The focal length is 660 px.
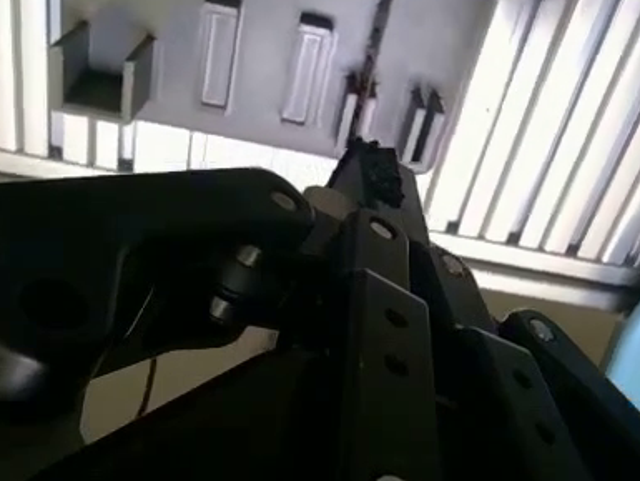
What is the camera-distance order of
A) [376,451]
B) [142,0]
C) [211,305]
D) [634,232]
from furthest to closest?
[634,232] → [142,0] → [211,305] → [376,451]

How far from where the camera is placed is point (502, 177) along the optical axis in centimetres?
38.3

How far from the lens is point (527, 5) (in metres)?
0.327

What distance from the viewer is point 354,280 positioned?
9.7 cm

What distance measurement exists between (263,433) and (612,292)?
0.405m

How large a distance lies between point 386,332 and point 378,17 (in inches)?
10.57

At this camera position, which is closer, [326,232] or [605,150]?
[326,232]

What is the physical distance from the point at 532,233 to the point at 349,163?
0.907ft

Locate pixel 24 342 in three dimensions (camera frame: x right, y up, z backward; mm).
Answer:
(-29, -10, -66)

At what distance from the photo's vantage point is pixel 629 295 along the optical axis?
16.82 inches

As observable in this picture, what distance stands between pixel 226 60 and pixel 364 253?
9.89 inches

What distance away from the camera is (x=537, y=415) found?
85 millimetres

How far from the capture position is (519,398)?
0.087m

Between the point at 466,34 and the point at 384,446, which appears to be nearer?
the point at 384,446

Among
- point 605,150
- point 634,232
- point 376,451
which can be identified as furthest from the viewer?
point 634,232

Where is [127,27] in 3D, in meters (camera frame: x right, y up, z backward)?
(-0.097, 0.108, -0.332)

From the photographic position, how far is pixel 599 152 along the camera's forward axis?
1.218ft

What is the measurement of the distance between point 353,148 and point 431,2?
0.629ft

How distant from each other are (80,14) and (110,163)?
88 millimetres

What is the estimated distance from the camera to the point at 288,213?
0.107 m

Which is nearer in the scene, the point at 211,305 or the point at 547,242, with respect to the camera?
the point at 211,305

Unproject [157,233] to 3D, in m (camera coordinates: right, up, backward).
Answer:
(-0.022, 0.001, -0.090)

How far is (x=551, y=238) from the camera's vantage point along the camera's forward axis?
0.404 metres
